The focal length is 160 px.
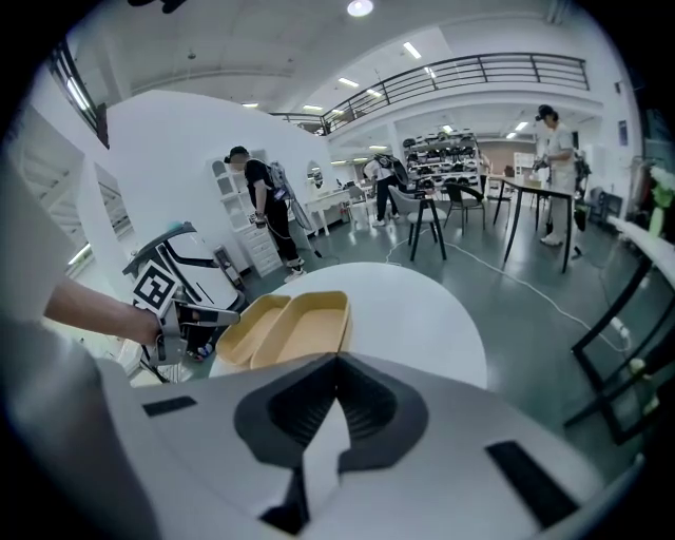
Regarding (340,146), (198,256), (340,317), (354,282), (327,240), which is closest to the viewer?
(340,317)

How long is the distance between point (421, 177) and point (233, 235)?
15.289ft

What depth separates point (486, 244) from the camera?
4.852ft

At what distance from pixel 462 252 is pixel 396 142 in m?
3.785

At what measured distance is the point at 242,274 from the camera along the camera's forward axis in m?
2.415

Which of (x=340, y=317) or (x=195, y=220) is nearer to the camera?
(x=340, y=317)

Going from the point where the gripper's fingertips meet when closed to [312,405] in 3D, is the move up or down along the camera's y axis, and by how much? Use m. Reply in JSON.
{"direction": "down", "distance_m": 0.034}

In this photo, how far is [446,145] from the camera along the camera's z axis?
2838 millimetres

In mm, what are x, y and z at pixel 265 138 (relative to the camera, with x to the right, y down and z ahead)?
(-1257, -2278, 2105)

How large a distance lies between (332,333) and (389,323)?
100 mm

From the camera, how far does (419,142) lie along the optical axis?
3.220m

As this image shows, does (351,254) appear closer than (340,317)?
No

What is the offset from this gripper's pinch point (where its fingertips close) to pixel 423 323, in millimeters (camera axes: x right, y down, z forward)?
(147, 32, 133)

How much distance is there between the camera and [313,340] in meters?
0.258

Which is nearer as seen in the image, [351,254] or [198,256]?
[198,256]

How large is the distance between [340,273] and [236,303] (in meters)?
1.418

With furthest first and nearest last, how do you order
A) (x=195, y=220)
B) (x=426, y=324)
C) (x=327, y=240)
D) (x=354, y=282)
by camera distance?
1. (x=327, y=240)
2. (x=195, y=220)
3. (x=354, y=282)
4. (x=426, y=324)

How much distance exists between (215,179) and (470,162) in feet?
17.096

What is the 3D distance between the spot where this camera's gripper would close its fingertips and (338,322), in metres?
0.171

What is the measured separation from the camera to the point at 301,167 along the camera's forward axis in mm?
2734

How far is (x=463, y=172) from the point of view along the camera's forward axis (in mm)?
3015

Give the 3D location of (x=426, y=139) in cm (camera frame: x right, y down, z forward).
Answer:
(224.1, -338.4, 306.8)

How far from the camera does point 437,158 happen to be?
323.5cm

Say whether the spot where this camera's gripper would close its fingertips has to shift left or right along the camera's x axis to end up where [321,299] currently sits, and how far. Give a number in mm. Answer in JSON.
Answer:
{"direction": "left", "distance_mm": 27}

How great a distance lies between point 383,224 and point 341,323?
294.3 centimetres

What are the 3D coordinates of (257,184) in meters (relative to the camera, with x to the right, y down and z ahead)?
(-0.763, -0.828, 1.294)

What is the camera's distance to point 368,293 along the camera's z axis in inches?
13.47
